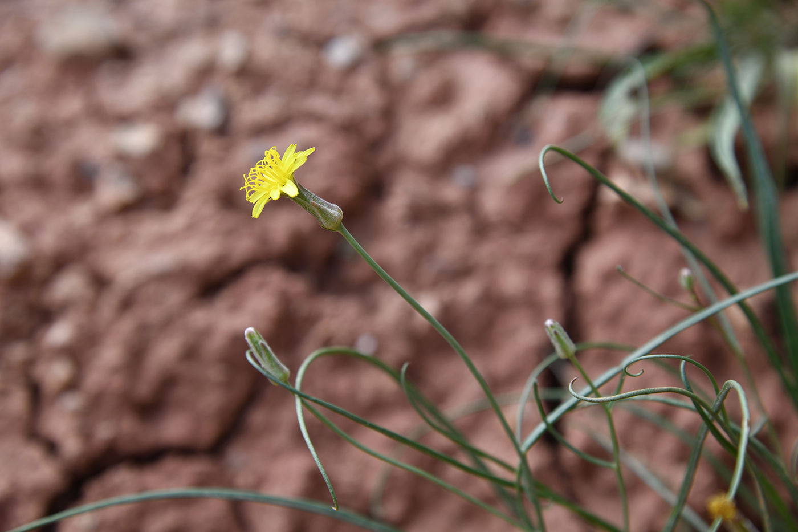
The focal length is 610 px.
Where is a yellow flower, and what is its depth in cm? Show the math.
Position in the image: (273, 177)
Edges: (249, 202), (310, 147)
Size in the image = √((310 - 249)² + (202 - 147)²) = 82 px
Physical size ≈ 2.0 cm
Depth = focal length × physical size / size in the image = 610 × 2.0 / 82 = 14.9 cm
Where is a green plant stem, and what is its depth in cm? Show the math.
Position in the image: (450, 341)
Edges: (342, 223), (544, 530)
Size in the image = √((544 - 342)² + (530 - 223)²) = 367 px
Physical size ≈ 8.4 cm
Depth = focal length × physical size / size in the image = 610 × 8.4 / 367 = 14.0 cm
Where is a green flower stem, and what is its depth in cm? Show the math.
Position in the image: (374, 426)
Edges: (249, 361), (513, 486)
Size in the image = √((513 - 249)² + (486 - 361)²) = 292 px
Physical size ≈ 6.9 cm
Depth = focal length × physical size / size in the image = 610 × 6.9 / 292 = 14.4 cm
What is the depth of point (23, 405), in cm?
22.8
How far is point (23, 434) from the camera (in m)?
0.225
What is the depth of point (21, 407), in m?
0.228
